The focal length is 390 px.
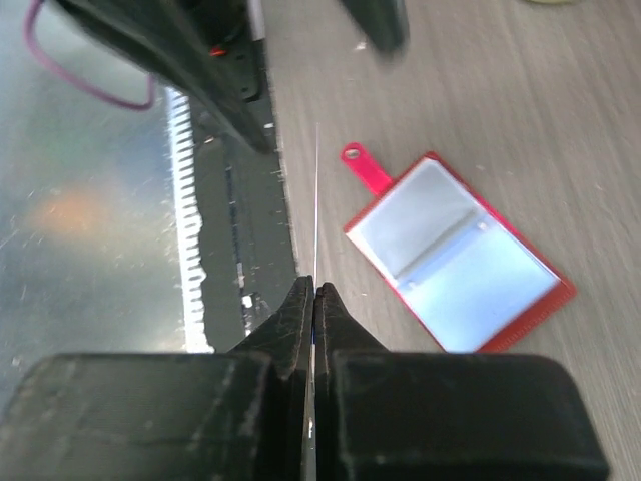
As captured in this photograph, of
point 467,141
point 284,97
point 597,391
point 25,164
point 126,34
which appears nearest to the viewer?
point 126,34

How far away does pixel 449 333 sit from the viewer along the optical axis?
30.5 centimetres

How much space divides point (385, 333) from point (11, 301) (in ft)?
1.555

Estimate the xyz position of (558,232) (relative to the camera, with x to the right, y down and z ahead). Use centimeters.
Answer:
(17.9, -0.5, 29.5)

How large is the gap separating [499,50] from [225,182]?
280 mm

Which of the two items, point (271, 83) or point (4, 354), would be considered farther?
point (4, 354)

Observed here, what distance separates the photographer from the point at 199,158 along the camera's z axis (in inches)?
16.52

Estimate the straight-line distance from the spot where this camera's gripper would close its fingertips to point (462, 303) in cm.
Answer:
19.3

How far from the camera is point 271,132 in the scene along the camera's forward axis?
0.396 m

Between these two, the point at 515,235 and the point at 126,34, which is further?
the point at 515,235

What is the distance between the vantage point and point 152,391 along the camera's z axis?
0.032m

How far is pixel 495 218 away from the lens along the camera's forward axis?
1.009 feet

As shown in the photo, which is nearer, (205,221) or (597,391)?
(597,391)

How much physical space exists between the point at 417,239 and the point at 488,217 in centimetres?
5.8

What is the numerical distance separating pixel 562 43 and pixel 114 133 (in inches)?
18.67

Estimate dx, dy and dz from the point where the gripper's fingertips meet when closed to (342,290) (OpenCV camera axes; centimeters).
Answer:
(2.0, 2.6, 19.7)

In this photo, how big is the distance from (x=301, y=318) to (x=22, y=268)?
1.781 ft

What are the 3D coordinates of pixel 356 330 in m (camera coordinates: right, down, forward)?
(0.008, 0.022, 0.094)

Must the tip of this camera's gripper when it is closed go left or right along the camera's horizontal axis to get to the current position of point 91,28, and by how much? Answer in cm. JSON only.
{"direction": "left", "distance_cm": 7.1}

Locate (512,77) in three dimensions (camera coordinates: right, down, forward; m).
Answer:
(0.158, -0.135, 0.323)

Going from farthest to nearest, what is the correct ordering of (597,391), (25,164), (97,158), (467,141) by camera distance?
(25,164), (97,158), (467,141), (597,391)

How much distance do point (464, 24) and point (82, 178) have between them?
457mm

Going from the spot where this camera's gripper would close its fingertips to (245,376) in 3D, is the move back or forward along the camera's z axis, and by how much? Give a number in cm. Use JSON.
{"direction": "back", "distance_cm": 11.4}

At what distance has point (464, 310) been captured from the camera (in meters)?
0.303

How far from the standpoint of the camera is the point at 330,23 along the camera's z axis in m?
0.392

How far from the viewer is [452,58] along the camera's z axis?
34.4 centimetres

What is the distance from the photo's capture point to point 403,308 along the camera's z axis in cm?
32.6
